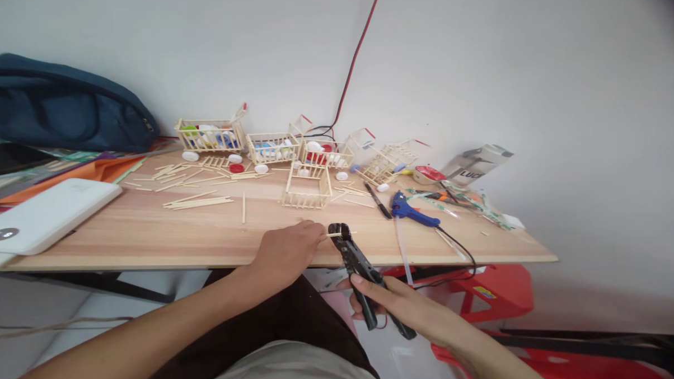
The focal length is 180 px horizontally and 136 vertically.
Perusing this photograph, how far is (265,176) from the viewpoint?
1.355 feet

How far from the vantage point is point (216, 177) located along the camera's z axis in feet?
1.18

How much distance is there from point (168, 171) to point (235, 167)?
134 millimetres

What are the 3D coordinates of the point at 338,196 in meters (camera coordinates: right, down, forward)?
(0.001, 0.023, 0.428)

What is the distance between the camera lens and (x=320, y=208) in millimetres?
381

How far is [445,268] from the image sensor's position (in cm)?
51.7

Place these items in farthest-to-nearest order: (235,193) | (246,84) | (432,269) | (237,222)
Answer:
(246,84) → (432,269) → (235,193) → (237,222)

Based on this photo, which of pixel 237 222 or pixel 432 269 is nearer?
pixel 237 222

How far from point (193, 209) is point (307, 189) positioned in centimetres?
23.6

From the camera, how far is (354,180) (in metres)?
0.52

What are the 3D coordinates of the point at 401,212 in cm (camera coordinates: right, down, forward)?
(14.3, 7.1, 42.8)

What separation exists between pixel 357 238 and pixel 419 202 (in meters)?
0.25

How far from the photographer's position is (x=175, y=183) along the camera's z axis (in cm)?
31.4

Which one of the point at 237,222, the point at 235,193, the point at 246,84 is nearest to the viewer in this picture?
the point at 237,222

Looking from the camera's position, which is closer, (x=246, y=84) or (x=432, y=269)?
(x=432, y=269)

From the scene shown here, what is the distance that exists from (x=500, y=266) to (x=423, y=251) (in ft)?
2.18

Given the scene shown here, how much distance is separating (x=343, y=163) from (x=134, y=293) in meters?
0.78

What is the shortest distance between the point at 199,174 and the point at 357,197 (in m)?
0.37

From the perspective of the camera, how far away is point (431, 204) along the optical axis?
20.32 inches

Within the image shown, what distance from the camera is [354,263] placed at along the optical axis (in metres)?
0.26

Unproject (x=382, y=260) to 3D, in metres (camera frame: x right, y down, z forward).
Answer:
(0.079, 0.172, 0.329)

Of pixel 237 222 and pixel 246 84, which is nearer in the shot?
pixel 237 222

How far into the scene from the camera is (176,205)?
274mm
